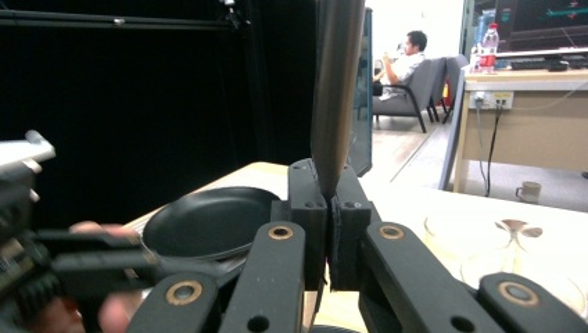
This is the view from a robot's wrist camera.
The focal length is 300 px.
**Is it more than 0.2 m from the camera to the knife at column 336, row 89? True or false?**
false

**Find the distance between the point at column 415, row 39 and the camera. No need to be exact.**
3.1 m

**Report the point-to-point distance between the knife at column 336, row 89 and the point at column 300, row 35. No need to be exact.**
1.5 m

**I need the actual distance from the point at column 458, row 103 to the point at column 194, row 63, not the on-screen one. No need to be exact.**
1.3 m

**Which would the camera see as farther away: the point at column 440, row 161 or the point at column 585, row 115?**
the point at column 440, row 161

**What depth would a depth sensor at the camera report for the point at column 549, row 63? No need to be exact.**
1.5 m

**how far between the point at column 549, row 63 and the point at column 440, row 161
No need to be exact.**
1.1 m

